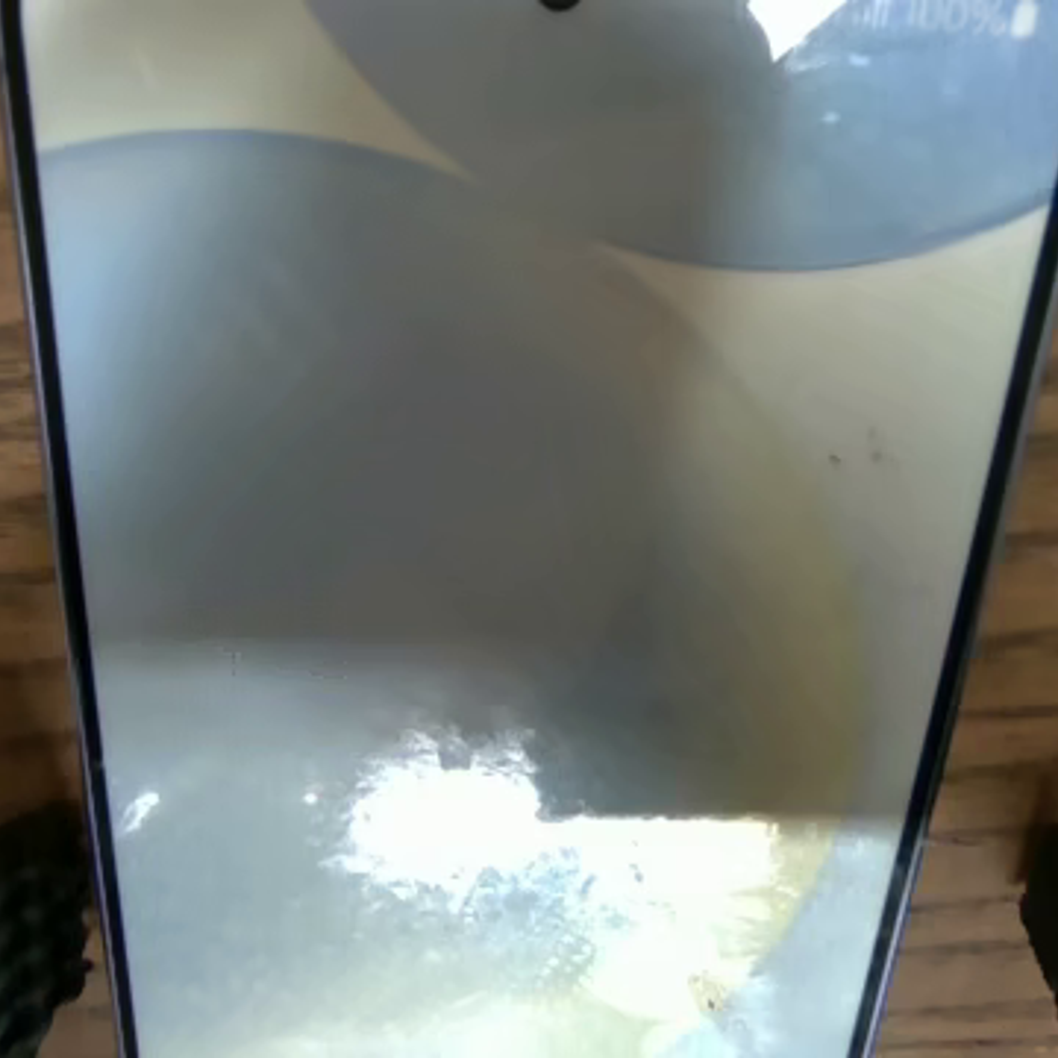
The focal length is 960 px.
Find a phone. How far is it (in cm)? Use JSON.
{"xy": [545, 289], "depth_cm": 7.1}
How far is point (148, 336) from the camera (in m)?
0.071
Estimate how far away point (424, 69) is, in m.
0.066
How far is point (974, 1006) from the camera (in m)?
0.105
